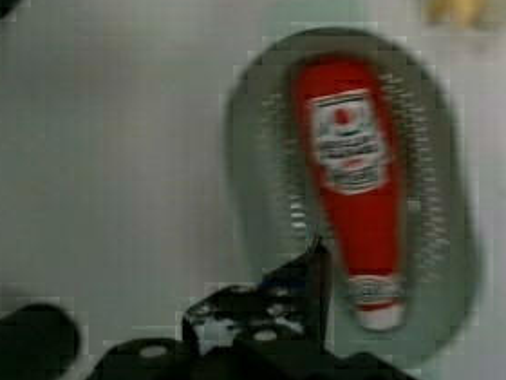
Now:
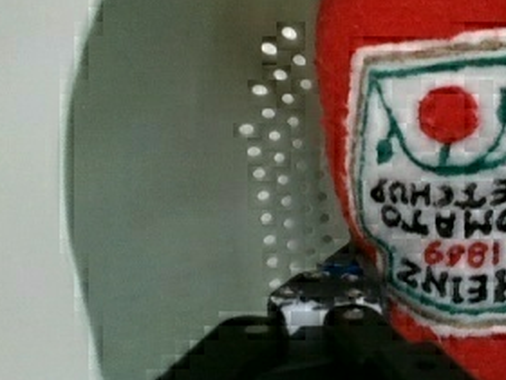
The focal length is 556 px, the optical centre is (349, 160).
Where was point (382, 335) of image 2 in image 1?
on the gripper
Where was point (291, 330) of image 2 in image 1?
on the gripper
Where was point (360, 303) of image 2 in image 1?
on the gripper
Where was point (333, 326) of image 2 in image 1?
on the gripper
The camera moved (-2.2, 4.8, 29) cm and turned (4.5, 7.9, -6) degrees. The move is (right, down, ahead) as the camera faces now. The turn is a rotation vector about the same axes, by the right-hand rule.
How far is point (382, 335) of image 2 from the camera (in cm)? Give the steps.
Same point in image 1: it moves with the camera, so can't triangulate
Estimated depth ≈ 10.2 cm
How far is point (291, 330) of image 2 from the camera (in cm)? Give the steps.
Same point in image 1: it moves with the camera, so can't triangulate
Estimated depth ≈ 11.2 cm
